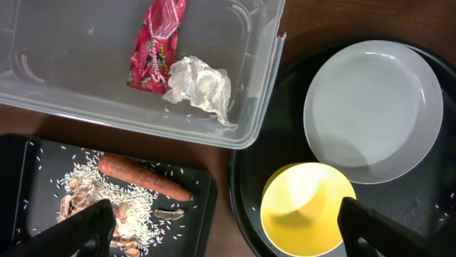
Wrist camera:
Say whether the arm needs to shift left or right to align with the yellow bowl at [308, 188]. right
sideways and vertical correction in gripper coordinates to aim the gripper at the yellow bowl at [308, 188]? right 11.2 centimetres and down 14.3 centimetres
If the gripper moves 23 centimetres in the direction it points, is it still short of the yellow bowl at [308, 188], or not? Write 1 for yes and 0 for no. 0
